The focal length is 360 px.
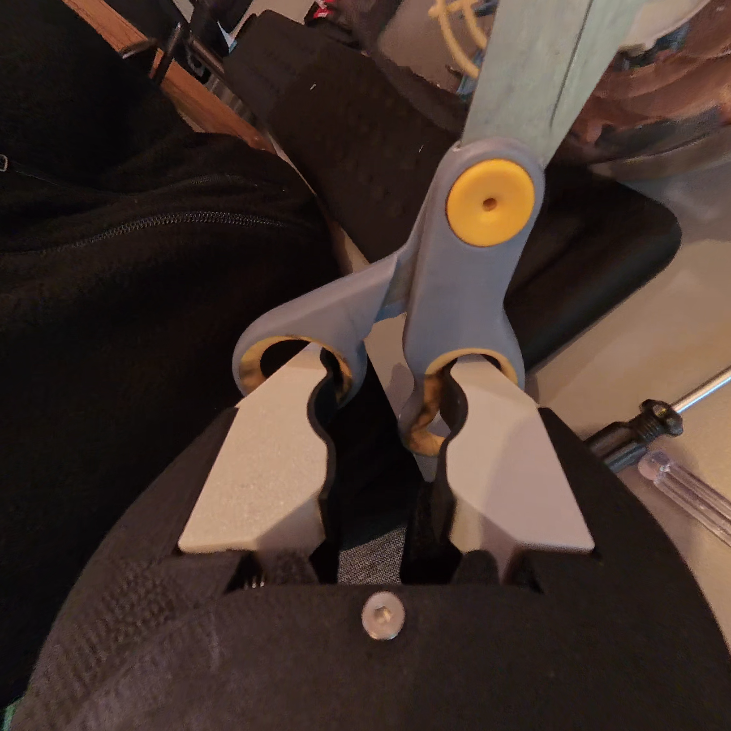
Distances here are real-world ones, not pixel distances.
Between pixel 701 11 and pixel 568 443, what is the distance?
104 mm

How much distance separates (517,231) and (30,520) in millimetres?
203

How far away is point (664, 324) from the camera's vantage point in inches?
4.96

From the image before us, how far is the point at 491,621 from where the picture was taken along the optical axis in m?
0.048

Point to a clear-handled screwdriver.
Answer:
[726,527]

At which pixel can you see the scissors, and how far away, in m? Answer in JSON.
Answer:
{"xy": [465, 271], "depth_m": 0.084}

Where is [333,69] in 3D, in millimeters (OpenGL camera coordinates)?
(-25, 250, -307)

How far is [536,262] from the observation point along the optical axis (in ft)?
0.475

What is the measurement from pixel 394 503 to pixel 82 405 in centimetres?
16.6

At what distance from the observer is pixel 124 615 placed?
0.055m

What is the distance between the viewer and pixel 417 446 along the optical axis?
5.35 inches

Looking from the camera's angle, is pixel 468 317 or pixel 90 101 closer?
pixel 468 317

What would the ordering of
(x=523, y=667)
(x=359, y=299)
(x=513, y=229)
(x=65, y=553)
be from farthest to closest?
(x=65, y=553) > (x=359, y=299) > (x=513, y=229) > (x=523, y=667)

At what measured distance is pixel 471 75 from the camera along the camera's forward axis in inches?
4.27

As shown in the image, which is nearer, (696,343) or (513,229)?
(513,229)

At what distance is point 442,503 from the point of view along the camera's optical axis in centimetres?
7.4

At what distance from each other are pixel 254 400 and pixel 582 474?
0.258ft

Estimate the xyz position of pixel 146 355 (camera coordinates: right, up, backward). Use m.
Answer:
(-0.100, 0.005, -0.175)

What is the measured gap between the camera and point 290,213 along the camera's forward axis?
0.739 feet
